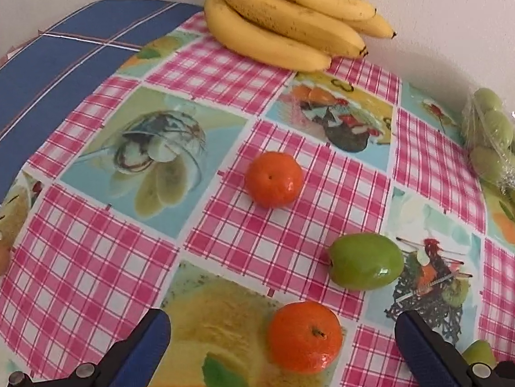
shallower of the green fruit at (366, 261) and the tangerine at (303, 332) = tangerine
